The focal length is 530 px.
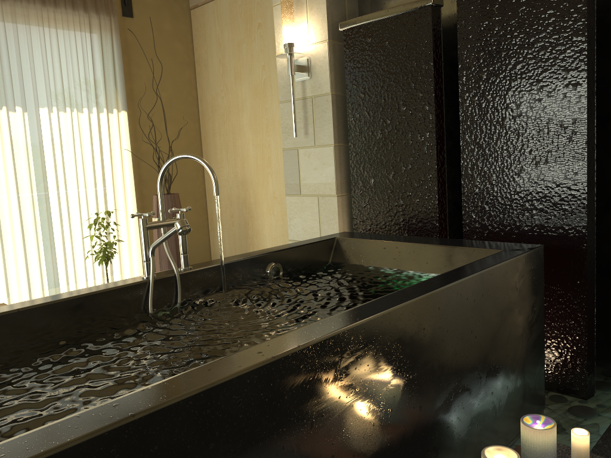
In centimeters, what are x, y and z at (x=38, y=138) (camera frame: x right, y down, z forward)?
(-188, -58, 373)

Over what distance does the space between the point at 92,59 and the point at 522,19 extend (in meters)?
3.05

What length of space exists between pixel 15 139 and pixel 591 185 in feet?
11.5

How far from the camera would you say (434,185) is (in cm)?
279

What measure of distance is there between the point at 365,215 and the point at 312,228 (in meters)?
0.44

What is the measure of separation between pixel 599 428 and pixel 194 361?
5.57ft

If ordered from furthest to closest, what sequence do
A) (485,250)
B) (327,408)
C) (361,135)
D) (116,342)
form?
1. (361,135)
2. (485,250)
3. (116,342)
4. (327,408)

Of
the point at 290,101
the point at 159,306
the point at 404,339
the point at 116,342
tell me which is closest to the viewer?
the point at 404,339

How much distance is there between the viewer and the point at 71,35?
12.6 feet

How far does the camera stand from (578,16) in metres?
2.21

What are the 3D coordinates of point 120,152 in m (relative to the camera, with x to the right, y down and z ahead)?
(-1.45, -0.54, 4.17)

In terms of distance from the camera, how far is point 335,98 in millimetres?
3215

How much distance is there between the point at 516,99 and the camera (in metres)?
2.44

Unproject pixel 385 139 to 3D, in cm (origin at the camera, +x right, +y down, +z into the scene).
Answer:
(45, -46, 297)

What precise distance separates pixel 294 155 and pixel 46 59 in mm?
1911

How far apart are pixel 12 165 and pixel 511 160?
10.4ft

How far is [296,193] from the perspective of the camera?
3.50 m

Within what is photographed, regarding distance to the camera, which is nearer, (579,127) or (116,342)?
(116,342)

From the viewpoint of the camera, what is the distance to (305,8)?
324cm

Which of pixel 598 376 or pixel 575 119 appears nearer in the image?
pixel 575 119

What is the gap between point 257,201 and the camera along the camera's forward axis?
169 inches

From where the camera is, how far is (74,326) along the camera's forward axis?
1782 millimetres

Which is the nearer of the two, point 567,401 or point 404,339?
point 404,339
